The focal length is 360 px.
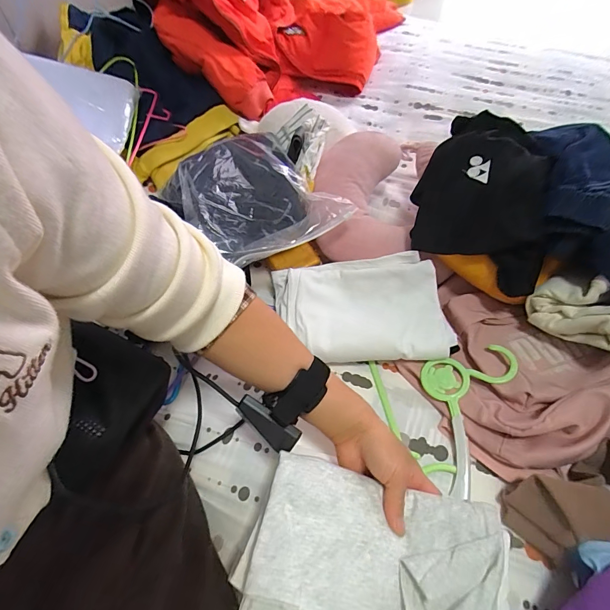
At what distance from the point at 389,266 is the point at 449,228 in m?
0.099

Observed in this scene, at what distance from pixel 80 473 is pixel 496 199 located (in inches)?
21.16

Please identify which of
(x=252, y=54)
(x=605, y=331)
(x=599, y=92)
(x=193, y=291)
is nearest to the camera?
(x=193, y=291)

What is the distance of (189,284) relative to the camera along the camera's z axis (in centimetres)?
26.9

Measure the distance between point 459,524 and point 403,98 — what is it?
90.8 centimetres

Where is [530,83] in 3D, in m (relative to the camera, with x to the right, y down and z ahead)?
(0.605, -0.595, 0.996)

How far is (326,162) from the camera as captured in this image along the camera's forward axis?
568 mm

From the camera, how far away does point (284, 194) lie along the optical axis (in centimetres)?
51.6

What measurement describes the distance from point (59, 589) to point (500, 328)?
1.844 ft

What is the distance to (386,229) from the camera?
541 mm

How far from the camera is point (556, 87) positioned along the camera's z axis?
0.986 meters

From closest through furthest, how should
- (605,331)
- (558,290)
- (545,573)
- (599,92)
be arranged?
(545,573)
(605,331)
(558,290)
(599,92)

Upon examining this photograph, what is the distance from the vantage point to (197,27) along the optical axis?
2.195 feet

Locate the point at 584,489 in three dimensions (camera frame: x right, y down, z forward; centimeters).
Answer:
(27.6, 18.2, 36.0)

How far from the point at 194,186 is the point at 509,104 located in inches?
33.25

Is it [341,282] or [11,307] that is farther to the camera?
[341,282]

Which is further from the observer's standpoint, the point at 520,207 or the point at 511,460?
the point at 520,207

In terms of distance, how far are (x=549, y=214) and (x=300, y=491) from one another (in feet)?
1.423

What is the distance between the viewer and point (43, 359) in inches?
6.72

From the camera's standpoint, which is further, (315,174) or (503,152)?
(315,174)

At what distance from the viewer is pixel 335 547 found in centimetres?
30.1

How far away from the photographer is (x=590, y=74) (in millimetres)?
1030

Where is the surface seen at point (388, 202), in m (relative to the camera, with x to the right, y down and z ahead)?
(0.157, -0.191, 0.683)
